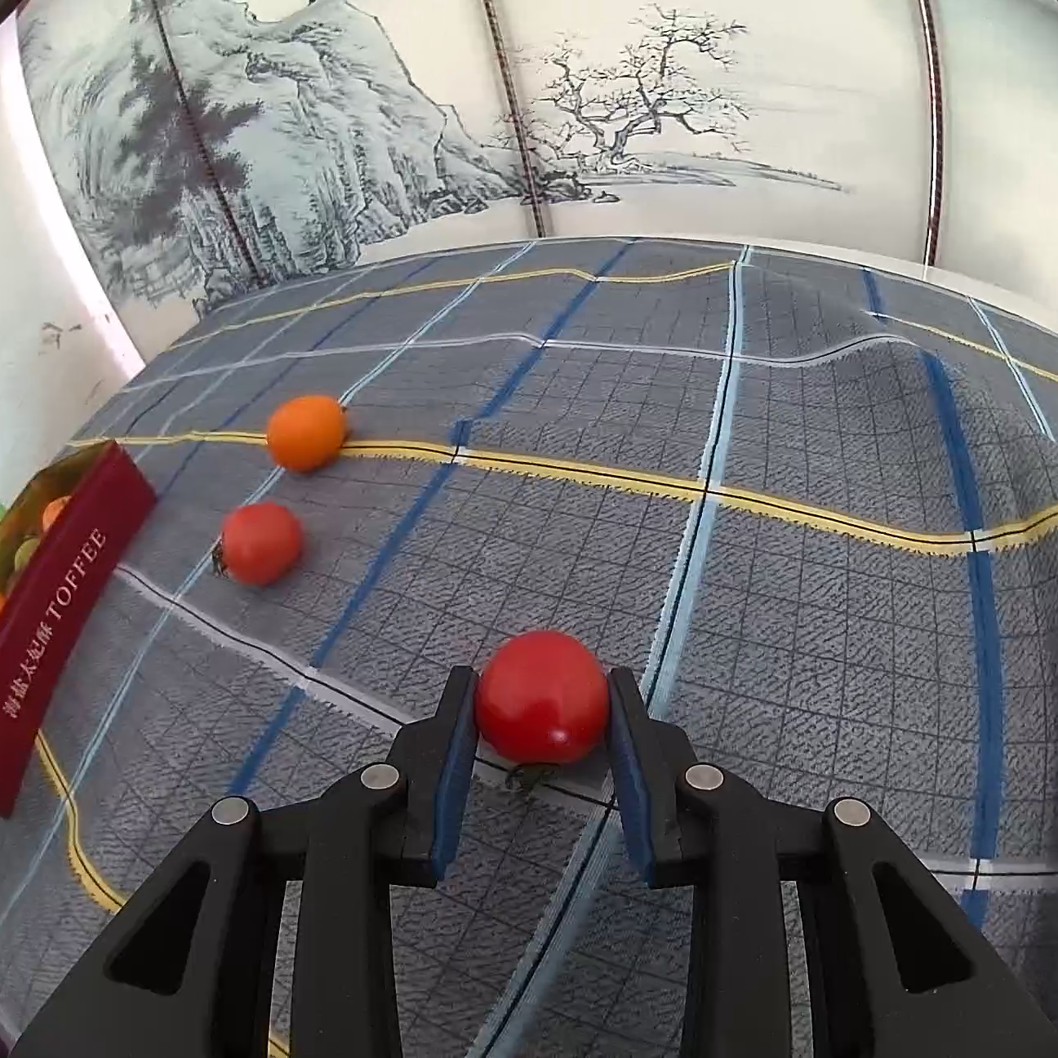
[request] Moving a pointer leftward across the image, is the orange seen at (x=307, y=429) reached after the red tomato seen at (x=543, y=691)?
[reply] Yes
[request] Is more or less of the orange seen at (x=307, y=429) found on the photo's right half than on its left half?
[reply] Less
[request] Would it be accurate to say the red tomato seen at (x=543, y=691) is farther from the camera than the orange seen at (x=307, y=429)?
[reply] No
